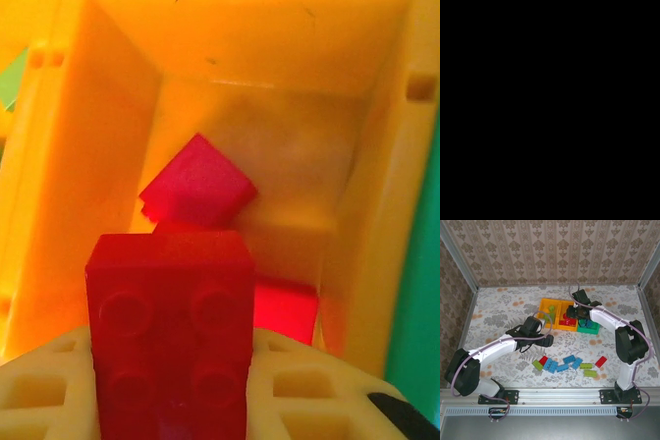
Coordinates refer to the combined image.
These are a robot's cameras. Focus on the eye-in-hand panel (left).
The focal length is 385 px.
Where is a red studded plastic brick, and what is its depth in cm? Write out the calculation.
Pixel: (172, 312)
Endpoints: (91, 333), (251, 333)
Apparent size = 251 − 91 = 160 px
Physical size ≈ 3.0 cm
Distance = focal length × physical size ÷ apparent size = 385 × 3.0 ÷ 160 = 7.2 cm
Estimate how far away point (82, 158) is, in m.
0.16
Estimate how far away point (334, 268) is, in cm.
14.0
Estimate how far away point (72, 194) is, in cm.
15.6
